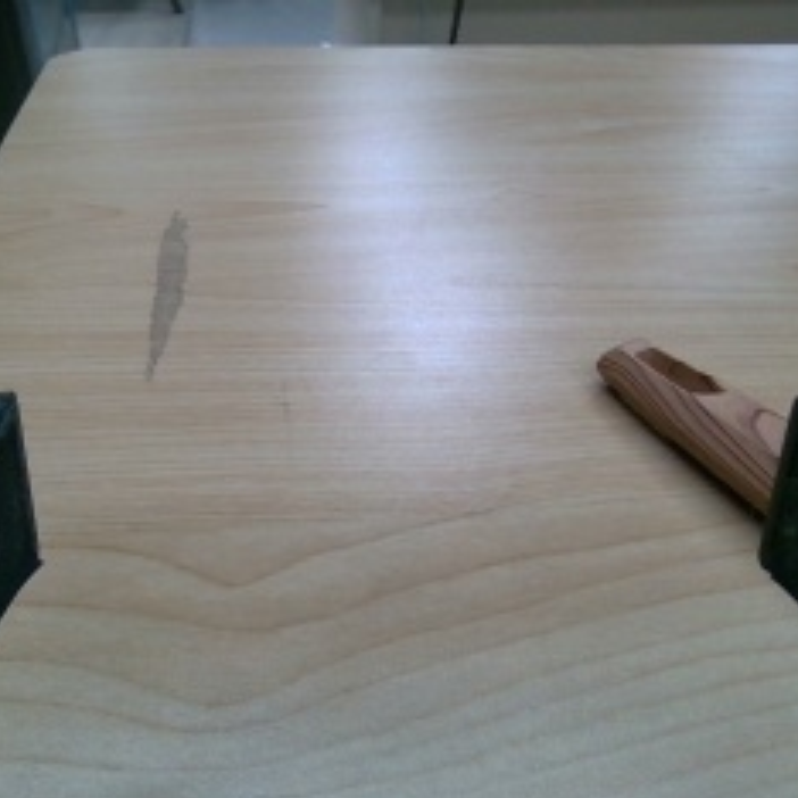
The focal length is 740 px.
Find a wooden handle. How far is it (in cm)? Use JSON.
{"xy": [704, 417], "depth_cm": 16.9}
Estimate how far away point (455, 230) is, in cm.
25.8
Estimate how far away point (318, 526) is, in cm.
16.0
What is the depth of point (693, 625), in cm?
14.3
